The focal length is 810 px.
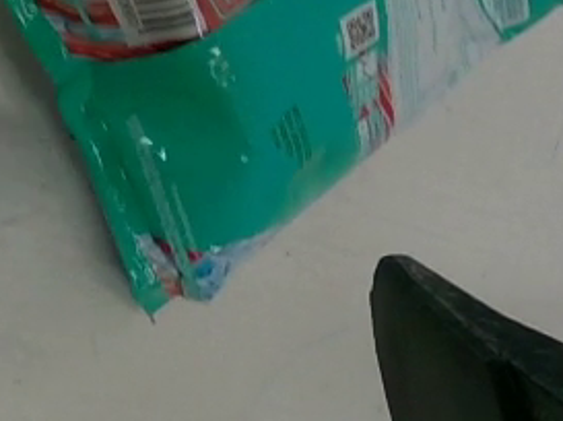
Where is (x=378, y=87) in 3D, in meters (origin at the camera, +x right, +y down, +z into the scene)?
(0.026, -0.034, 0.228)

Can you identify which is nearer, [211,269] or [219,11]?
[219,11]

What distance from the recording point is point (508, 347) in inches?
3.92

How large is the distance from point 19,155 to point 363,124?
97 mm

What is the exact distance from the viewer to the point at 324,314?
0.279m

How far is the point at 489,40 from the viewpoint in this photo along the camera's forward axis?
26.8 cm

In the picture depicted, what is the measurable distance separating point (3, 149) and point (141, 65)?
0.038 meters

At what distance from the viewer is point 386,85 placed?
230 mm

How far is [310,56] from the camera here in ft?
0.658

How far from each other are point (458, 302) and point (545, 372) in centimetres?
2.7

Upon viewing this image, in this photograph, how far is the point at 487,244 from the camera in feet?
1.100

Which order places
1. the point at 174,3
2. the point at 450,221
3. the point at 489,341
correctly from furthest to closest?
the point at 450,221 → the point at 174,3 → the point at 489,341

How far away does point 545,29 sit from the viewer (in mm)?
312

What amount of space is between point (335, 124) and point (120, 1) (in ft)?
0.247

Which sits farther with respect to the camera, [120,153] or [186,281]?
[186,281]

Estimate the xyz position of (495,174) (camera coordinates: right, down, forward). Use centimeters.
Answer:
(8.1, -1.4, 32.2)

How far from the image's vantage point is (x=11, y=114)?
17.8cm

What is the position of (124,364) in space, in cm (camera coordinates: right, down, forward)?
(-4.4, 4.3, 22.6)

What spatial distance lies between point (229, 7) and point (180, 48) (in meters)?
0.014

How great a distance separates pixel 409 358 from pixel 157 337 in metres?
0.118

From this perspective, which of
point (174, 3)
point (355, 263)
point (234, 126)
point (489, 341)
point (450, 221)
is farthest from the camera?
point (450, 221)

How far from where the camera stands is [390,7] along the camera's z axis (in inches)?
8.47

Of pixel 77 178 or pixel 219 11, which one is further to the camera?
pixel 77 178
